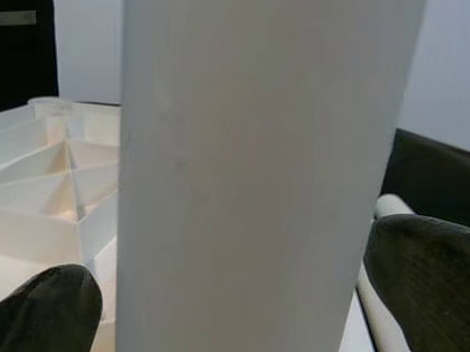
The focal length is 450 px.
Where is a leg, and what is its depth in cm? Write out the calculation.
Pixel: (256, 229)
Edge pixels: (118, 212), (371, 218)
Size in pixels = sqrt((371 - 118)**2 + (218 - 212)**2) = 253 px
Physical size ~ 3.4 cm
Depth = focal length * physical size / size in pixels = 450 * 3.4 / 253 = 6.0 cm
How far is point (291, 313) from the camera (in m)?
0.062
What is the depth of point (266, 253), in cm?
5.7
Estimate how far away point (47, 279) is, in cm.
8.5
